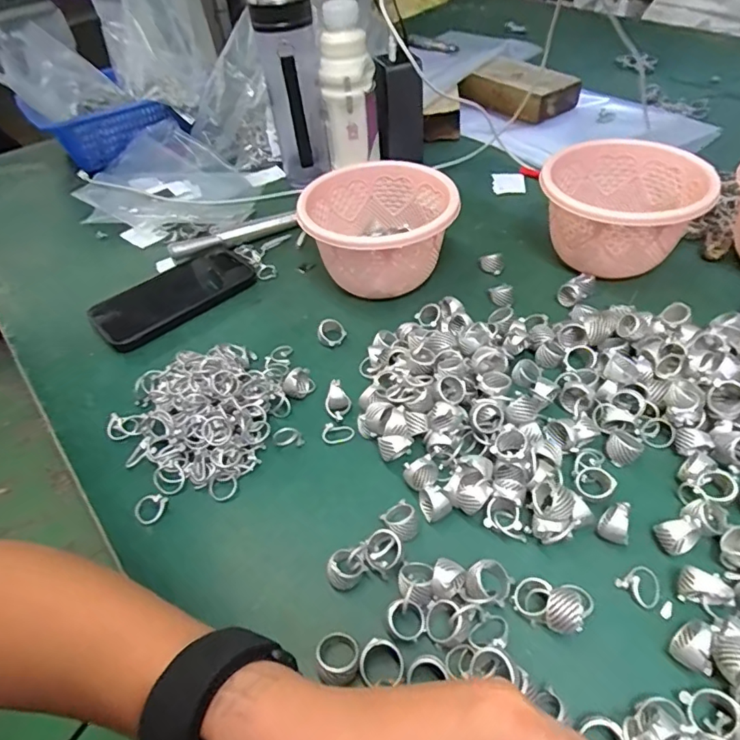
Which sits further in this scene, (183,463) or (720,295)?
(720,295)

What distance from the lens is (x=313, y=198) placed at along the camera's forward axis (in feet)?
1.69

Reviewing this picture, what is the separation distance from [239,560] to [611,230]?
0.41 meters

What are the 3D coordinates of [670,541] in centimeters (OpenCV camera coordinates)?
(18.3, 10.4, 31.6)

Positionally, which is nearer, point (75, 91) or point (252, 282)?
point (252, 282)

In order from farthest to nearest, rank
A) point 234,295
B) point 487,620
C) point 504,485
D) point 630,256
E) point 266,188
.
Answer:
point 266,188, point 234,295, point 630,256, point 504,485, point 487,620

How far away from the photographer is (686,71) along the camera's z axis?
84.4cm

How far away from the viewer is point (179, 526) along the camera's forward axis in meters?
0.36

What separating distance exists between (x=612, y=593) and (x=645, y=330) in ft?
0.73

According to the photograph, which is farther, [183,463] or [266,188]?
[266,188]

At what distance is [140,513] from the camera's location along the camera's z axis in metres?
0.36

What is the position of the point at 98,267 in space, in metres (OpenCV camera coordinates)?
(-0.328, -0.123, 0.627)

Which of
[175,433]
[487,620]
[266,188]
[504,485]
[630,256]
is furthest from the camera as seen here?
[266,188]

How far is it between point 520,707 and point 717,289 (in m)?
0.50

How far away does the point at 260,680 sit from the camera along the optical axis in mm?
167

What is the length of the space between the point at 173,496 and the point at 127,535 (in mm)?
38

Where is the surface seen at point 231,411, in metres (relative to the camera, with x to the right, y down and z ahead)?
(-0.106, 0.032, 0.397)

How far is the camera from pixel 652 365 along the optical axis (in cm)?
40.6

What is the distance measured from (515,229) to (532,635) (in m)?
0.43

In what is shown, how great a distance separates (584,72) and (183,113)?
2.267 ft

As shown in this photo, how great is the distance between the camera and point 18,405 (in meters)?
1.39

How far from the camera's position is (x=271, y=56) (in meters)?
0.60

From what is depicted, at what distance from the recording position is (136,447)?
401 mm
